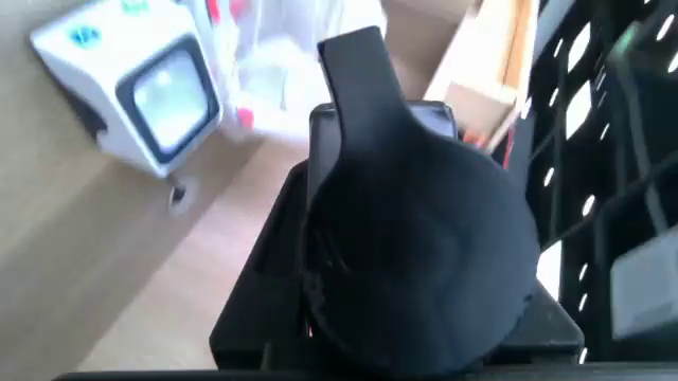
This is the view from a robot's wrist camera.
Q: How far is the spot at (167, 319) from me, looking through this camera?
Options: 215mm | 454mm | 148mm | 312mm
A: 454mm
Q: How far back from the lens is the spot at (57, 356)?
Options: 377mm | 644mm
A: 377mm
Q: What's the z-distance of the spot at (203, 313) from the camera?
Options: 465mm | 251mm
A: 465mm
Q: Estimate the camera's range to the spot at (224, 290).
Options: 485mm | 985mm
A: 485mm
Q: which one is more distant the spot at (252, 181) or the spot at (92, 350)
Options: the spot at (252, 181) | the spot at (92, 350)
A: the spot at (252, 181)
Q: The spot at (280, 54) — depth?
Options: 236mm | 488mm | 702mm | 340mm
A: 488mm
